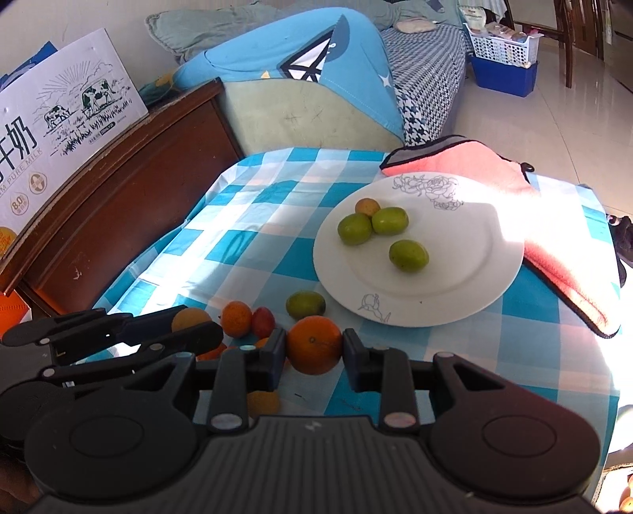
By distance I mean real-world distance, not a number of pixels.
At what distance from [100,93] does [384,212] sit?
46.3cm

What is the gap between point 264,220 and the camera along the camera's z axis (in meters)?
0.383

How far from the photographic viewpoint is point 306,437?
0.051 metres

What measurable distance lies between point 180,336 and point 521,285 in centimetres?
26.3

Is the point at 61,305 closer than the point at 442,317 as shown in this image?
No

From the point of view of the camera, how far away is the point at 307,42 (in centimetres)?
33.2

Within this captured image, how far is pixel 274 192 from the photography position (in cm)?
42.3

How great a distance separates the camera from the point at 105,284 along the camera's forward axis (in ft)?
1.181

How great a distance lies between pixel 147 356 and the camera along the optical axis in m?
0.122

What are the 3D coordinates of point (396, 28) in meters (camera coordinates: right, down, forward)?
(0.443, -1.251, 1.129)

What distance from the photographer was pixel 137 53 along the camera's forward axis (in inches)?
21.69

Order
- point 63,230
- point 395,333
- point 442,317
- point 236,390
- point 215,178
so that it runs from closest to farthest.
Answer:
point 236,390 < point 442,317 < point 395,333 < point 63,230 < point 215,178

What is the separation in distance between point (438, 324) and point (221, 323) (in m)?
0.184

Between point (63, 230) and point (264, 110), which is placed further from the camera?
point (264, 110)

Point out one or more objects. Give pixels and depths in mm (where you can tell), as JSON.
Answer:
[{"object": "green fruit", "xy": [306, 305], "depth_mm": 240}, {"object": "orange", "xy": [315, 350], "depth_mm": 127}, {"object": "milk carton", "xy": [67, 115]}]

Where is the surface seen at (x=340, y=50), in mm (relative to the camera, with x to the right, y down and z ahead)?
(39, -295, 325)

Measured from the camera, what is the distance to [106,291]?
1.167ft

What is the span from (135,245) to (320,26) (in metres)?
0.423
